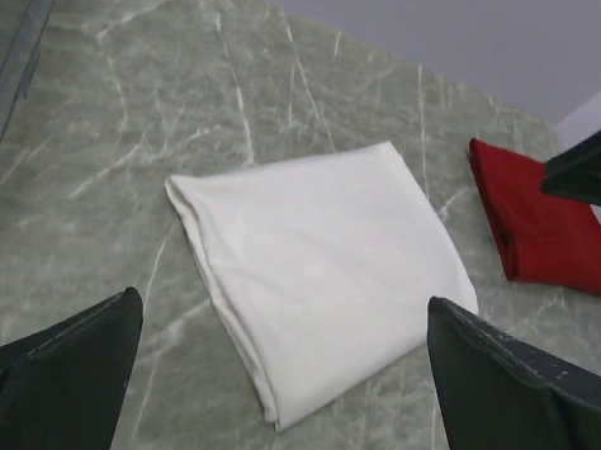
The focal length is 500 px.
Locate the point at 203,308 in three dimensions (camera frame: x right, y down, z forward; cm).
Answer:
(-7.7, 6.7, 39.2)

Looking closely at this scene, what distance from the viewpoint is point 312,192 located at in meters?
0.48

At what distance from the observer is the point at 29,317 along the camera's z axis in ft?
1.07

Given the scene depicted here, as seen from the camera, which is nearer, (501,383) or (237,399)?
(501,383)

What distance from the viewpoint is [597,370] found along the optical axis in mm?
625

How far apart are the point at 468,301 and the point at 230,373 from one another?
0.903 feet

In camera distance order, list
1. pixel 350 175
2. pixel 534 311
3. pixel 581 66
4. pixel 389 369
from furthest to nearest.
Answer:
pixel 581 66 → pixel 534 311 → pixel 350 175 → pixel 389 369

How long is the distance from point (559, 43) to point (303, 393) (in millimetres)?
701

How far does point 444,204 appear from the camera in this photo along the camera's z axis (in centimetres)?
62.6

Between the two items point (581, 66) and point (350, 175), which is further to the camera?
point (581, 66)

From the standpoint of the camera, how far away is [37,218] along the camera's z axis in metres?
0.36

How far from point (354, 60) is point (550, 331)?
1.432 ft

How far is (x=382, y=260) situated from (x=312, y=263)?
0.251 feet

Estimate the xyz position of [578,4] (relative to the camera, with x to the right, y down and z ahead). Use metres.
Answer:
(0.398, -0.315, 0.715)

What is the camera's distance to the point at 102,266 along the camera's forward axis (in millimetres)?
368

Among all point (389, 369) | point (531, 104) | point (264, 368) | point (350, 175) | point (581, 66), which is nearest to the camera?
point (264, 368)

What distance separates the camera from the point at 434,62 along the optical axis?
2.550ft

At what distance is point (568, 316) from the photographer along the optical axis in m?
0.65

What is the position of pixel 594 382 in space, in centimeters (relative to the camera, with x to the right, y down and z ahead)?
(5.1, 2.7, 8.4)

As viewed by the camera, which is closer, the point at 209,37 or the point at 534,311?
the point at 209,37

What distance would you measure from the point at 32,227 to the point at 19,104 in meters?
0.11

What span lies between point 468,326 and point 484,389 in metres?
0.02

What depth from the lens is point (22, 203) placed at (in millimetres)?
360
